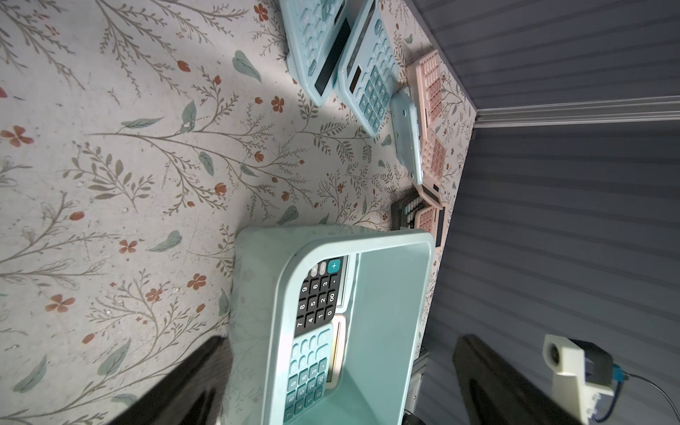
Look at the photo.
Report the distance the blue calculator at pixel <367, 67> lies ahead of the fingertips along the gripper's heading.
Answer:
12.0 in forward.
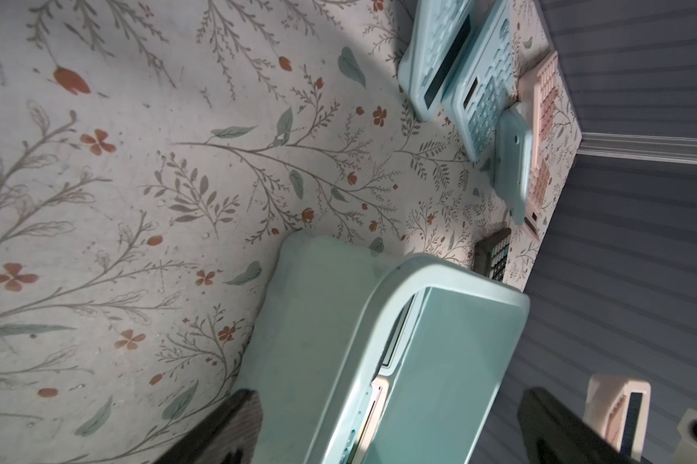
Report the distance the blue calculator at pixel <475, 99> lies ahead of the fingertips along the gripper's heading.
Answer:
10.9 in forward.
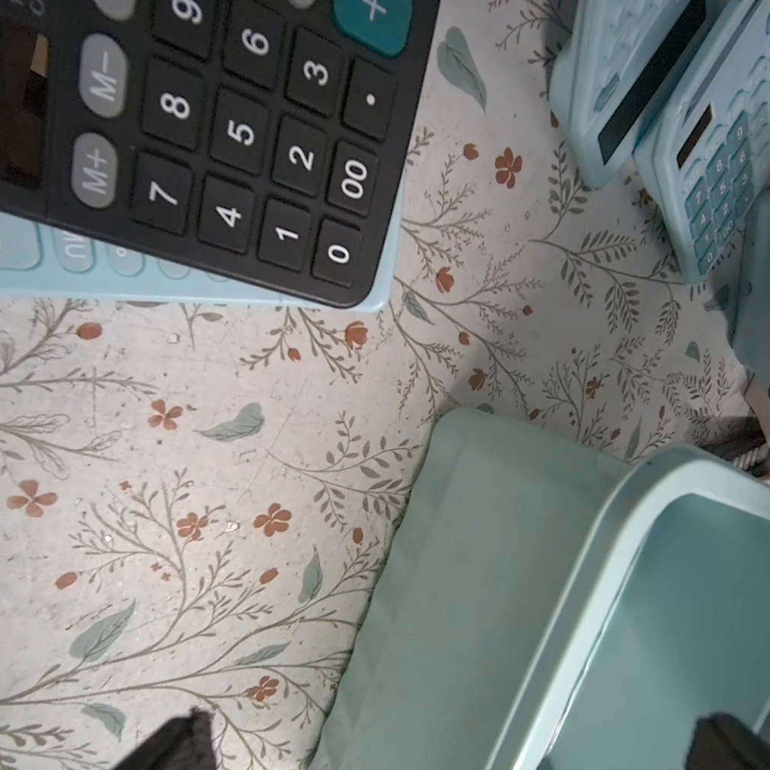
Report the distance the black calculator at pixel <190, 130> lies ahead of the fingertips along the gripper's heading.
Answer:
4.0 in forward.
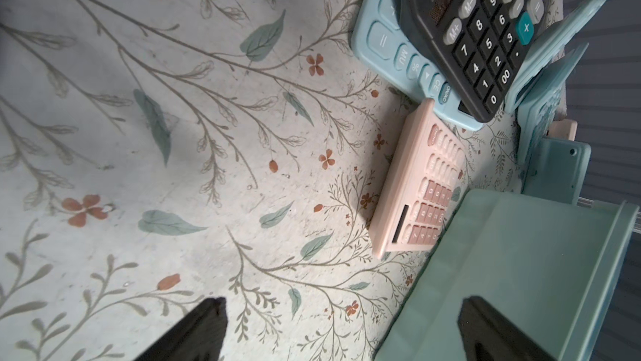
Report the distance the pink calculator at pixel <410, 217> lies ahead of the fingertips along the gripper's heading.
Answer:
4.4 in forward.
